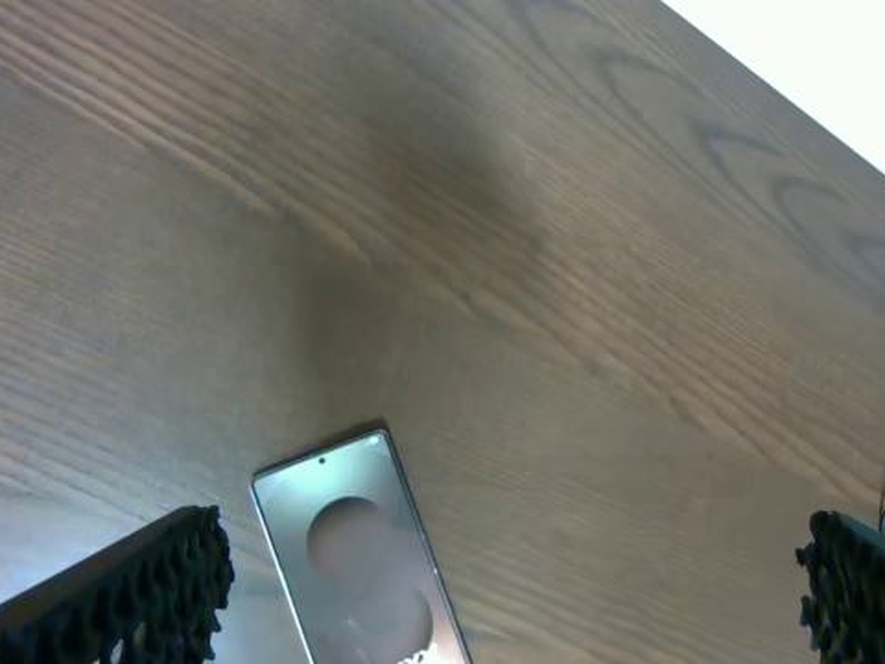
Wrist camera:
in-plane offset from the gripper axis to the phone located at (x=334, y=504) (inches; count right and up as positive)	-4.4, -6.5
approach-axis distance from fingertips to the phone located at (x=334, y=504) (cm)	19.2
